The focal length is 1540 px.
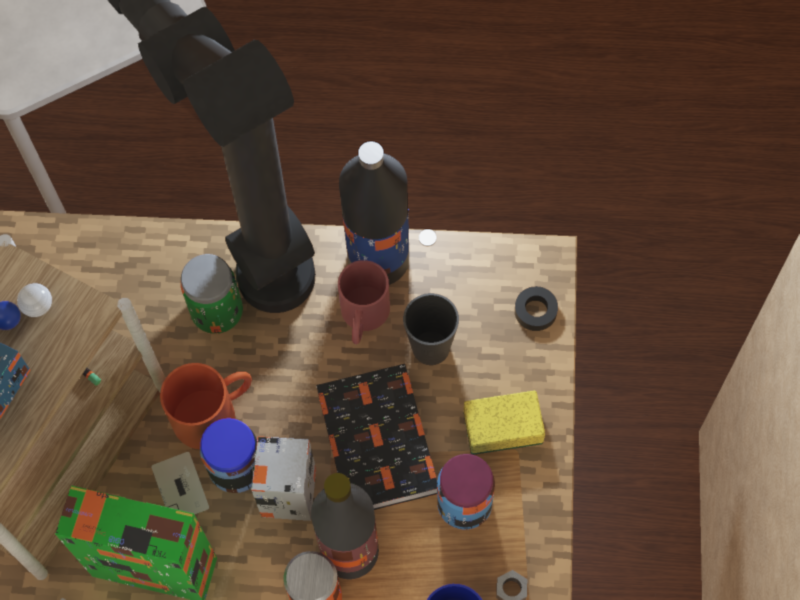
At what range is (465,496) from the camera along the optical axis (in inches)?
75.82

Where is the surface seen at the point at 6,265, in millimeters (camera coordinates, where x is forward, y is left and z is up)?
(1864, 477, 42)

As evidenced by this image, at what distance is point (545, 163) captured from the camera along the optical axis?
10.542 ft

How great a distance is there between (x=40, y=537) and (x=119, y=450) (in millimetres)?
153

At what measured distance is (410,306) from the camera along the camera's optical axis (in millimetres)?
2044

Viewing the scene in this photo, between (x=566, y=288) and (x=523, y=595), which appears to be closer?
(x=523, y=595)

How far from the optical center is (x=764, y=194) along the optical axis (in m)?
3.176

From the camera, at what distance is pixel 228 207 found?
3.186 m

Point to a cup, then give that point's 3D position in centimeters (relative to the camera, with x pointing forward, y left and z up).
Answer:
(431, 327), at (212.3, -4.3, -3.8)

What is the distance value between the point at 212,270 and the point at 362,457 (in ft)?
1.046

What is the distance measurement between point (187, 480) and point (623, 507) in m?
1.126

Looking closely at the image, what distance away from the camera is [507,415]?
2045 mm

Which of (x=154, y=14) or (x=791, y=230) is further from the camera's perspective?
(x=791, y=230)

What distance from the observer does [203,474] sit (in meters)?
2.062

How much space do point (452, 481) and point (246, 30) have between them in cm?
168.7

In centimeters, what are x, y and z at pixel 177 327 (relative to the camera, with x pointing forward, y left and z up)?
(214.6, 31.0, -3.8)

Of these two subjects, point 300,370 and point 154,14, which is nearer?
point 154,14

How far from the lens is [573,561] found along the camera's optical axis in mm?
2880
